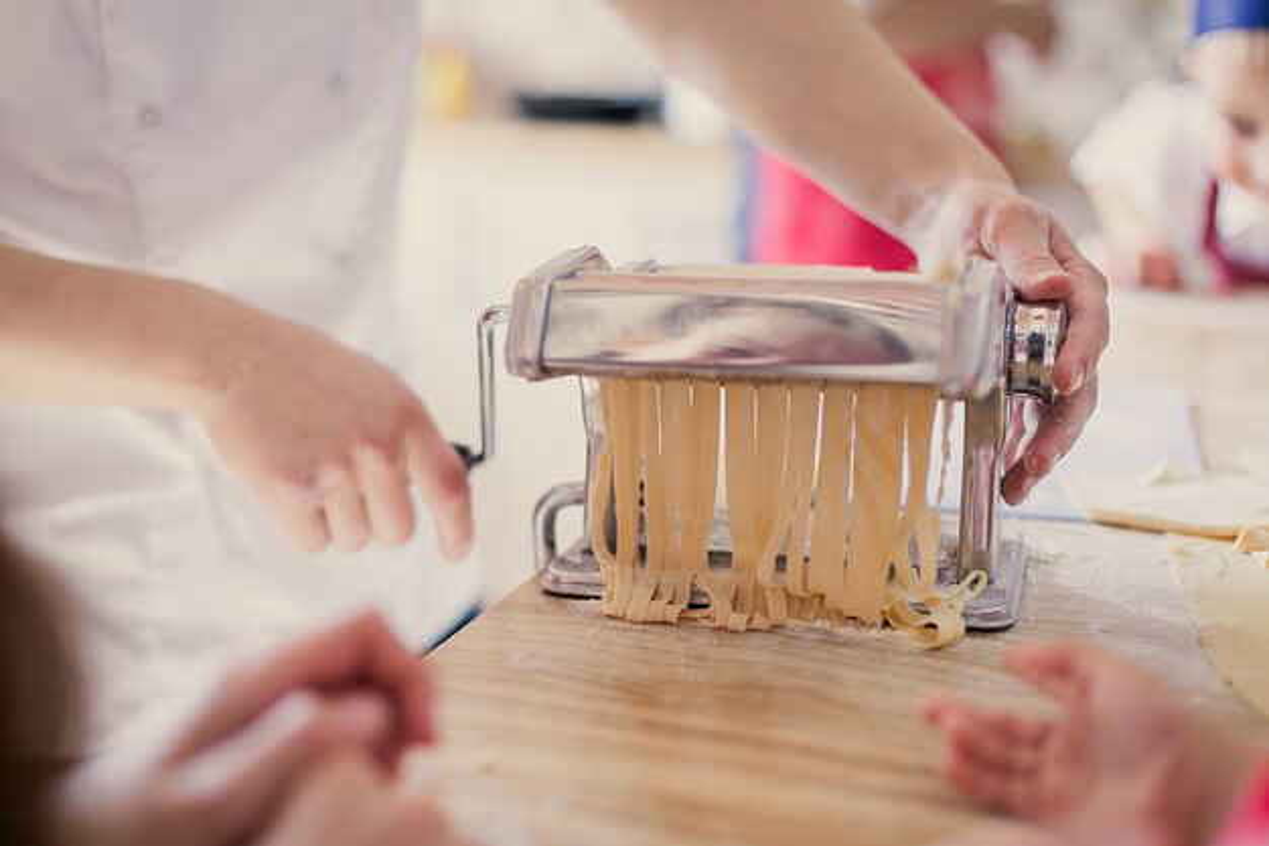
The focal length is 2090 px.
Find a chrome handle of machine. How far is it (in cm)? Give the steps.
Location: (485, 384)
Opposite edges: (475, 465), (493, 307)
Size in the image = sqrt((493 - 475)^2 + (465 - 307)^2) = 159 px
Physical size: about 6.8 cm
Depth = focal length * physical size / size in the image = 2090 * 6.8 / 159 = 89.4 cm
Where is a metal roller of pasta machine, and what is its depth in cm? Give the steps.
Location: (787, 345)
Opposite edges: (483, 339), (1055, 394)
Size in the image = sqrt((1055 - 483)^2 + (394 - 339)^2) = 575 px
Physical size: about 23.2 cm
Depth = focal length * physical size / size in the image = 2090 * 23.2 / 575 = 84.3 cm
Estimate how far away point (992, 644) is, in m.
0.885
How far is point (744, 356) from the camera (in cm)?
83.2
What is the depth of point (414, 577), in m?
1.232
